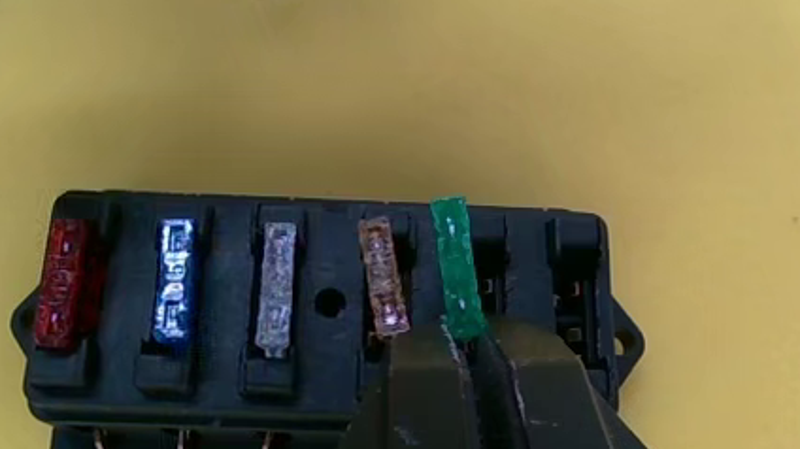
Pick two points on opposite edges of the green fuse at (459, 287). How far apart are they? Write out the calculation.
Actual size ≈ 2.0 cm
Endpoints: (446, 199), (468, 340)
Size in the image = √((468 − 446)² + (340 − 199)²) = 143 px
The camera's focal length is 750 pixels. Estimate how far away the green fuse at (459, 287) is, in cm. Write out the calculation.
Distance from the camera = focal length × actual size / size in the image = 750 × 2.0 / 143 = 10.5 cm
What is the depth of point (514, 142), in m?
0.151
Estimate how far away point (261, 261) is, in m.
0.118
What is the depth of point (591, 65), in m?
0.157
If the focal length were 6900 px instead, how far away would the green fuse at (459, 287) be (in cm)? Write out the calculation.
Distance from the camera = focal length × actual size / size in the image = 6900 × 2.0 / 143 = 96.5 cm
